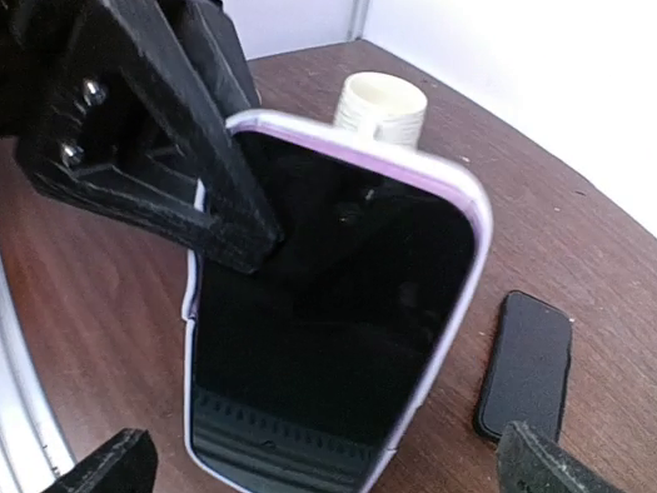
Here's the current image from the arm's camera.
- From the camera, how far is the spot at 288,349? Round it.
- From where the picture was taken, the spot at 288,349 is about 0.12 m away.
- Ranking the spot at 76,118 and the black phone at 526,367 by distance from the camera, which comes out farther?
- Given the spot at 76,118 and the black phone at 526,367, the farther one from the lens is the black phone at 526,367.
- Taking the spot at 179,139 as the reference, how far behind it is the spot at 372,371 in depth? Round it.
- Along the viewing axis, the spot at 372,371 lies beyond the spot at 179,139 by 0.03 m.
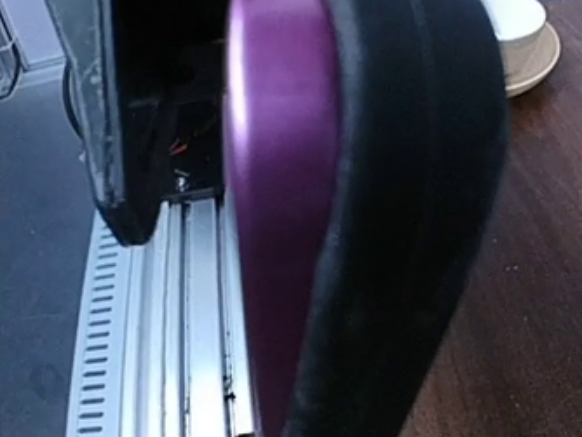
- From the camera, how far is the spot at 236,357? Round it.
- From where the picture was taken, the spot at 236,357 is about 0.39 m away.
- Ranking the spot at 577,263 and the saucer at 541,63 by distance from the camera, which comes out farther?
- Given the spot at 577,263 and the saucer at 541,63, the farther one from the lens is the saucer at 541,63.
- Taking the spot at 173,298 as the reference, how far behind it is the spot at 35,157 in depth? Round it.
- Along the viewing axis, the spot at 35,157 lies beyond the spot at 173,298 by 0.15 m.
